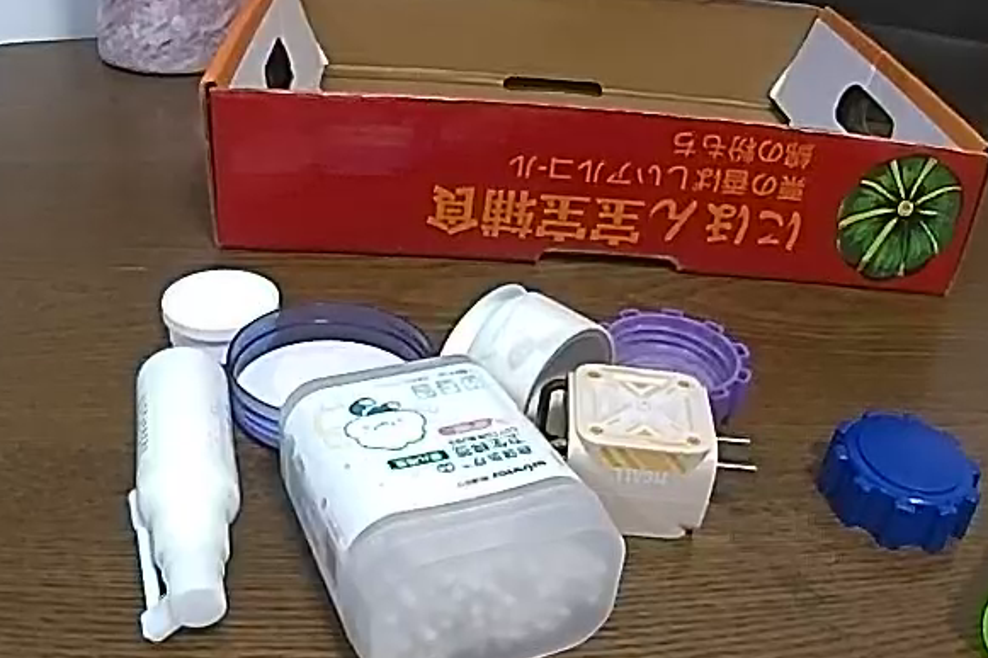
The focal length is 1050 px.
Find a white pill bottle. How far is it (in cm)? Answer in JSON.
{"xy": [461, 550], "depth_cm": 22.6}
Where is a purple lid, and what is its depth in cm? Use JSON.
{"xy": [652, 335], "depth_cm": 34.1}
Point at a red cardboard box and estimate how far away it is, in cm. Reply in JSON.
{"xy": [519, 119], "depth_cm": 37.7}
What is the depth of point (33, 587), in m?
0.270
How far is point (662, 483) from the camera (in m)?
0.276
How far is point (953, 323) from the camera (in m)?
0.391
